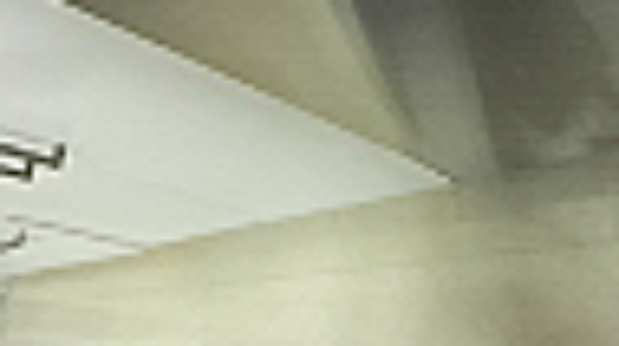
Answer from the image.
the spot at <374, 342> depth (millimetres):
1076
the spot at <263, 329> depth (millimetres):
1318
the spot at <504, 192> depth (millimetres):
964
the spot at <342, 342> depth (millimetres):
1136
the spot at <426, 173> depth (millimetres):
896
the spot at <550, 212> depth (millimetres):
892
